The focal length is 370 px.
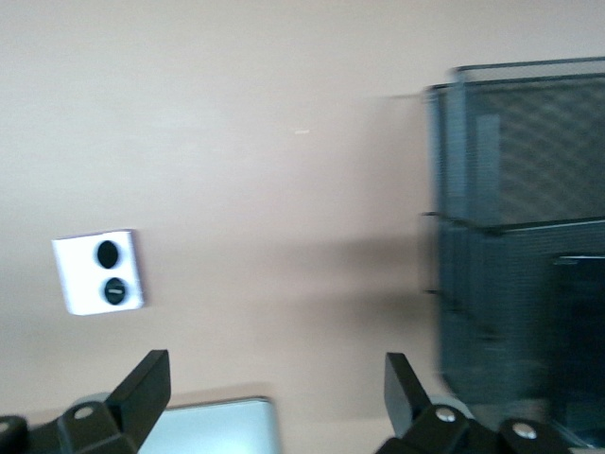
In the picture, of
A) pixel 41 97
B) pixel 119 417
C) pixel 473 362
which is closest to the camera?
pixel 119 417

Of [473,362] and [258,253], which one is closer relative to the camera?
[473,362]

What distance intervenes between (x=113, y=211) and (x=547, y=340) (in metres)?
0.427

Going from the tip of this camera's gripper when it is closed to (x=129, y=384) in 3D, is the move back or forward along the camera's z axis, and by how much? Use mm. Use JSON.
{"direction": "back", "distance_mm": 42}

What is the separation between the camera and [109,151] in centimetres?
38.6

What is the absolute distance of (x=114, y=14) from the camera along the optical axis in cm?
37.1

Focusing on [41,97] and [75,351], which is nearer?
[41,97]

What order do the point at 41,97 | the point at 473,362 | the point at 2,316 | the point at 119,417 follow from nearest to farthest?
1. the point at 119,417
2. the point at 473,362
3. the point at 41,97
4. the point at 2,316

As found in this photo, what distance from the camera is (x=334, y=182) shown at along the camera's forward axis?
1.307ft

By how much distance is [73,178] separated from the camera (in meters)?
0.388

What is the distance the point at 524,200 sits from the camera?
407 millimetres

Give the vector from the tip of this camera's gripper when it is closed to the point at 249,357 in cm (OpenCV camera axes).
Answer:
(-5.3, 8.8, 25.5)

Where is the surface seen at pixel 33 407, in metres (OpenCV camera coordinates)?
(-0.311, 0.205, 0.416)

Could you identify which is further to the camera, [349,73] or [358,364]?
[358,364]

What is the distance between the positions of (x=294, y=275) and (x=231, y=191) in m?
0.116

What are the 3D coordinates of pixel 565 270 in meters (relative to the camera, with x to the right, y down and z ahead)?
(0.201, 0.032, 0.279)

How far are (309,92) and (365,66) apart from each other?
6.5cm

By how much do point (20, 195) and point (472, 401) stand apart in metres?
0.507

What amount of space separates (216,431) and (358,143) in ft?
1.203

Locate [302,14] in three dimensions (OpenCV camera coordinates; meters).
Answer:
(-0.003, -0.222, 0.377)

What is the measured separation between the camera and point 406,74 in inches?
15.26

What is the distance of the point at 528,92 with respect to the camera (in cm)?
39.0

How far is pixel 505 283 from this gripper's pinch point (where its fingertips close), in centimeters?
20.5

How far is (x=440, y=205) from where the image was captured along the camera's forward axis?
0.388m

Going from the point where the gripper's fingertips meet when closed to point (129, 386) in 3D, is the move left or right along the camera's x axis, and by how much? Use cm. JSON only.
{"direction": "left", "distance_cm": 4.8}

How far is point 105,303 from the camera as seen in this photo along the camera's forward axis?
0.405 meters

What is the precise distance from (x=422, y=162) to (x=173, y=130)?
0.883ft
